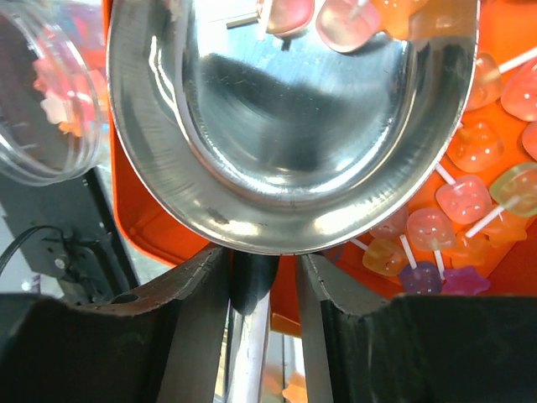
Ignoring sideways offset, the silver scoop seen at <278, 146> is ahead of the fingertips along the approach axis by 11mm.
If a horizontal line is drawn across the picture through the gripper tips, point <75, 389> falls below it.
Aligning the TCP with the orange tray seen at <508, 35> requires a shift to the right.
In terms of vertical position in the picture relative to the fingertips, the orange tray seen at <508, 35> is further up.
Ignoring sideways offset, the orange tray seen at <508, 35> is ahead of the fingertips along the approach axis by 41mm.
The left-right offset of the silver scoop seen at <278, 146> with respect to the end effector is 7mm to the right.
